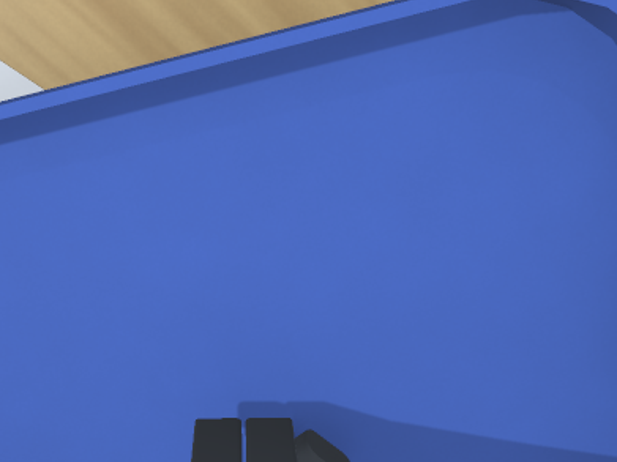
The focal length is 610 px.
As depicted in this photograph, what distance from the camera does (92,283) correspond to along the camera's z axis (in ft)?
0.458

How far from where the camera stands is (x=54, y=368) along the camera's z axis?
14.7 cm

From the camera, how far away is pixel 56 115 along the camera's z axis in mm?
126

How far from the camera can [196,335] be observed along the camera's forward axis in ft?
0.482

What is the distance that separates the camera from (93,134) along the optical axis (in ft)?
0.420

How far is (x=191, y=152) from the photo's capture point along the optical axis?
0.131 meters

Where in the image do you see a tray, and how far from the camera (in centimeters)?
(223, 265), 14.1 centimeters

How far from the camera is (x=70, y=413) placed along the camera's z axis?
15.1 centimetres

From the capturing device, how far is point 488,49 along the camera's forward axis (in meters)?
0.130
